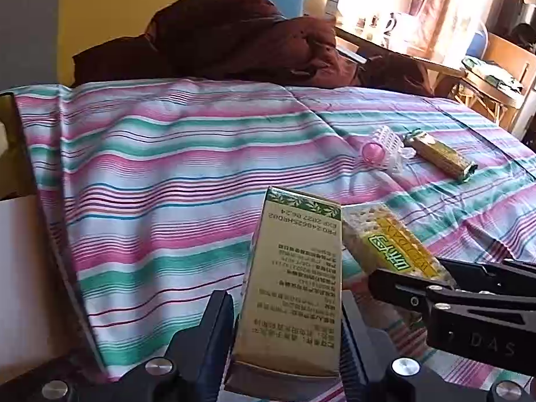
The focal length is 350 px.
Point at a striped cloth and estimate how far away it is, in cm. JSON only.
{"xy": [156, 176], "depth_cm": 27.2}
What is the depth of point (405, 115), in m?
0.56
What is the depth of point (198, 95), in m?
0.42
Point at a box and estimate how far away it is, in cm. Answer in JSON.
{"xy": [286, 345], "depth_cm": 9.3}
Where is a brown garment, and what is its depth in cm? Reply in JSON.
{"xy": [223, 31], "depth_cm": 45.5}
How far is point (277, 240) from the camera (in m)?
0.12
